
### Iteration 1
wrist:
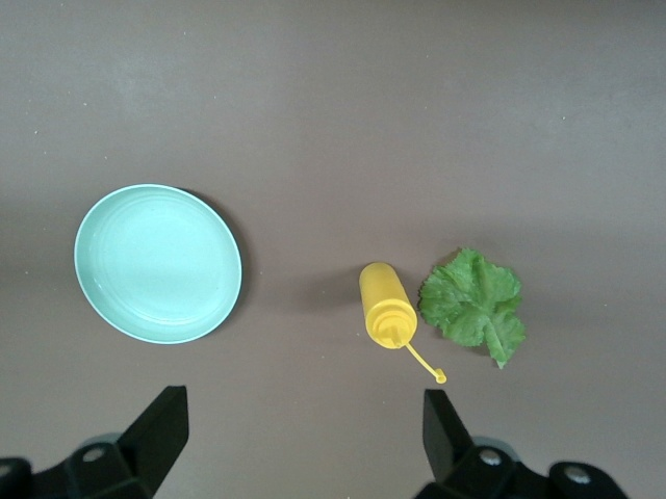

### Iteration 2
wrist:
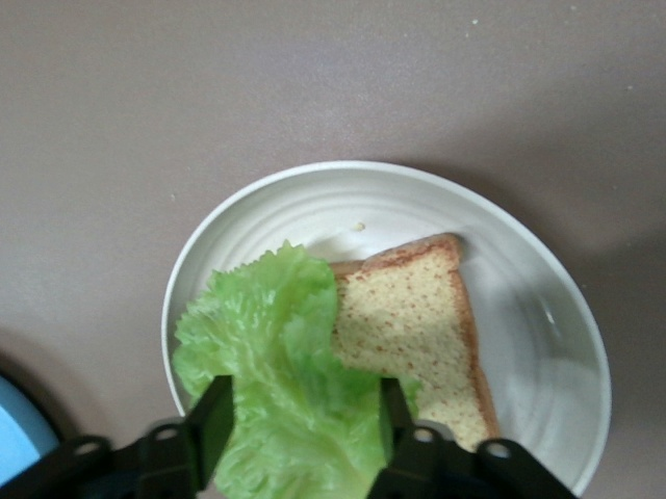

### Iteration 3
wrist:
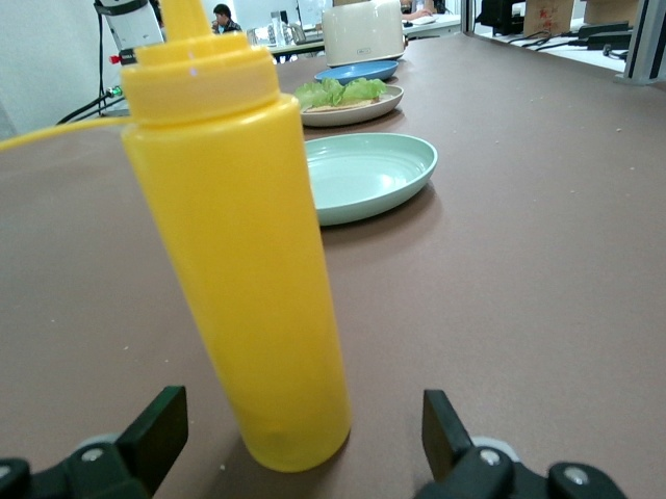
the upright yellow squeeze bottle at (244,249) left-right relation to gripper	Left
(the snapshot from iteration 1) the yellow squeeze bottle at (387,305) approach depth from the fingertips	20.4 cm
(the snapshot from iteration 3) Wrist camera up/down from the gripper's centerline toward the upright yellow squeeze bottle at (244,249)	Up
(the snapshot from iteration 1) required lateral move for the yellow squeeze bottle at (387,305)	Right
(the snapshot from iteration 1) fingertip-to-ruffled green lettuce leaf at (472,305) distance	38.4 cm
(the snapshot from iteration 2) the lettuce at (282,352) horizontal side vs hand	Left
